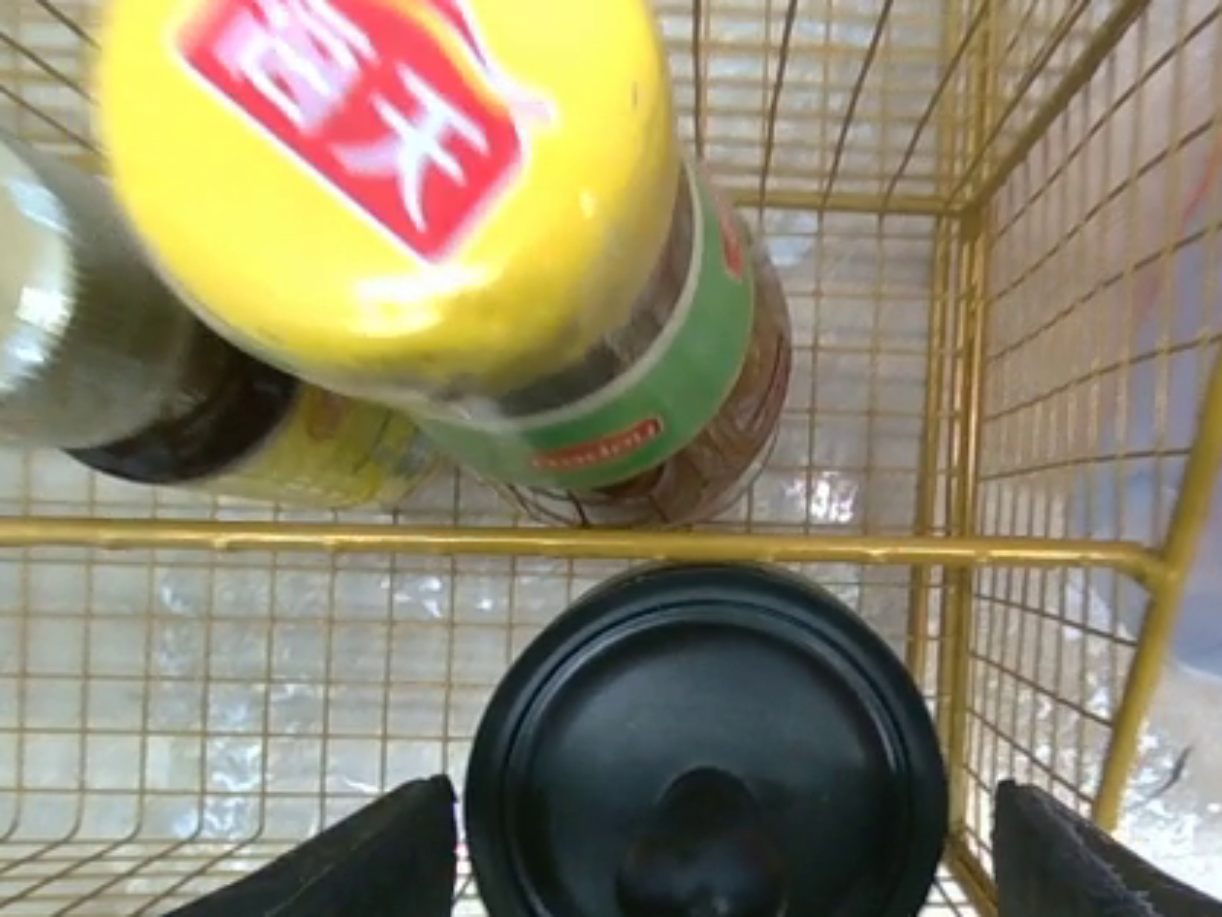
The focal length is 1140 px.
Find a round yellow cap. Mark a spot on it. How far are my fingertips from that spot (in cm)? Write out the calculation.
Where the fingertips would meet: at (721, 802), depth: about 14.8 cm
Round yellow cap: at (388, 123), depth: about 6.5 cm
Ahead = object depth - fingertip depth = 6.5 - 14.8 = -8.3 cm
Right of the fingertips: about -1.5 cm
Down from the fingertips: about -5.3 cm
Total distance = sqrt(ahead^2 + right^2 + down^2) = sqrt((-8.3)^2 + (-1.5)^2 + (-5.3)^2) = 10.0 cm
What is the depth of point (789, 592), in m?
0.146
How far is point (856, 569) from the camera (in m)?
0.294
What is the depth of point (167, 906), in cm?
29.1
